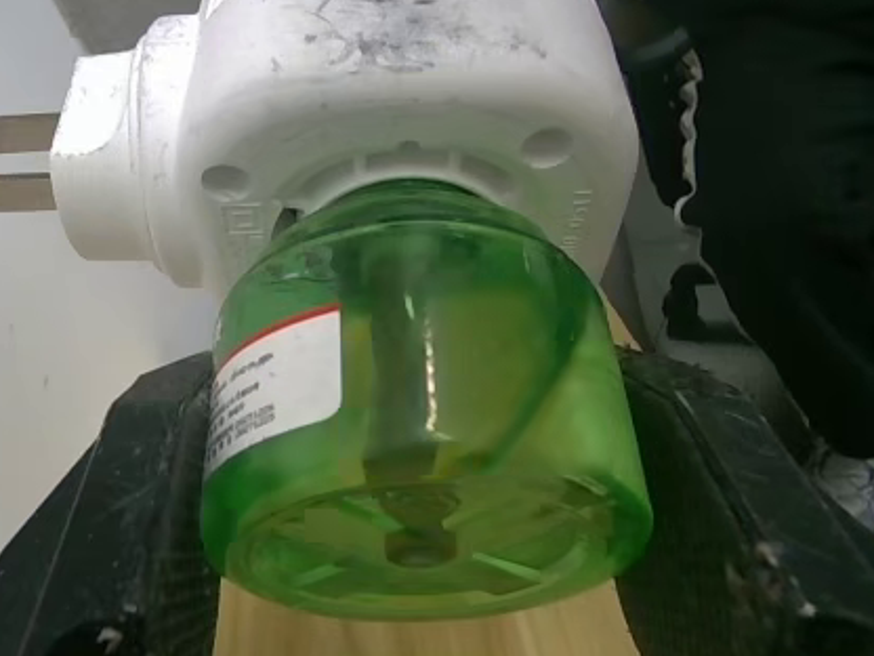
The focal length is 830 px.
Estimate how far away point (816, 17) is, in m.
0.84
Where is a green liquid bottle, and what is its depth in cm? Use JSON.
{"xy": [425, 444], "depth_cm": 6.3}
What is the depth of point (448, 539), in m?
0.07
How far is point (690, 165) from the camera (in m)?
0.89
